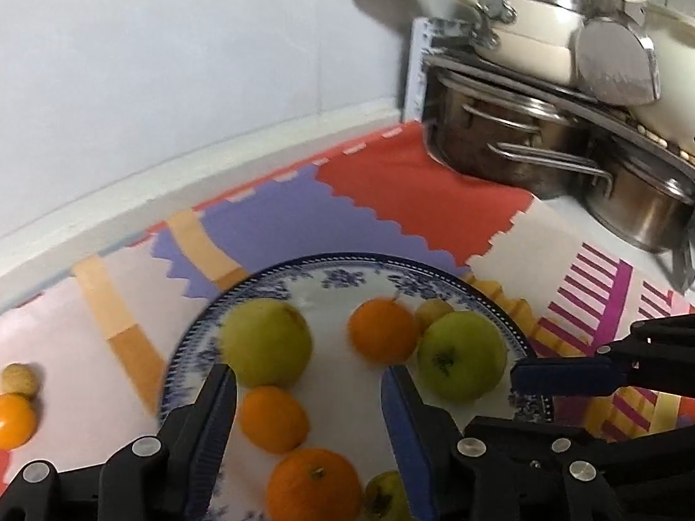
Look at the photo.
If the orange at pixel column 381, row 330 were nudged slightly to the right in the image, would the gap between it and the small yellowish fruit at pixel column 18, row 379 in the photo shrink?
no
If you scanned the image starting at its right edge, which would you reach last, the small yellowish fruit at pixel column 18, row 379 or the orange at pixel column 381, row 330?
the small yellowish fruit
